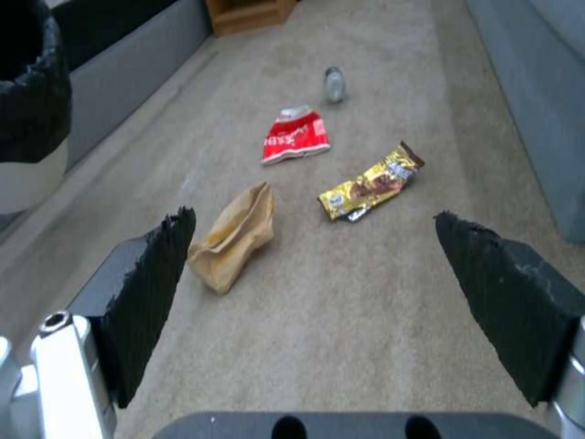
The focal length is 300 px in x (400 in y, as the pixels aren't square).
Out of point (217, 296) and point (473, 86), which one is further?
point (473, 86)

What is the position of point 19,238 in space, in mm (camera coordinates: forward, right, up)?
(775, -719, -35)

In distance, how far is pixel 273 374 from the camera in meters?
0.406

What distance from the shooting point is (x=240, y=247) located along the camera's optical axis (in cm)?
51.5

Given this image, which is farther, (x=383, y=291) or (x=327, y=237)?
(x=327, y=237)

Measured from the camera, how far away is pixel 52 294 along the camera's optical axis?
0.608m

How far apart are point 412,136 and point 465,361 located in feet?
1.369

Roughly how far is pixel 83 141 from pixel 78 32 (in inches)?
10.96

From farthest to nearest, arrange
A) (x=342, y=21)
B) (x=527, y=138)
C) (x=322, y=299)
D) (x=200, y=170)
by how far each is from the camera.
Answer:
(x=342, y=21), (x=200, y=170), (x=527, y=138), (x=322, y=299)

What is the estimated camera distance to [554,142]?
448 millimetres

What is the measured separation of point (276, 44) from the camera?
1309mm

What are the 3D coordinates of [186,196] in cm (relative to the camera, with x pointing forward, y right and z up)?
(72.4, -25.9, 4.6)

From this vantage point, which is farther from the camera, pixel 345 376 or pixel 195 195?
pixel 195 195

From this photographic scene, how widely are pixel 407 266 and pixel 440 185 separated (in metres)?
0.169

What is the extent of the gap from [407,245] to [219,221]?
330 mm

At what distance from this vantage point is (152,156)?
0.901 metres

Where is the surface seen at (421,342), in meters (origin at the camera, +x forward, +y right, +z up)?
(0.388, 0.169, -0.120)

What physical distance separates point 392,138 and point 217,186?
1.387 feet

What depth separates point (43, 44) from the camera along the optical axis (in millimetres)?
497

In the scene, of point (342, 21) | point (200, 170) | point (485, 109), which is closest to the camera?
point (485, 109)

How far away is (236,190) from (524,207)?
1.816ft

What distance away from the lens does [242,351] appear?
43.8cm

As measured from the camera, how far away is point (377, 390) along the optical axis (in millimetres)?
365
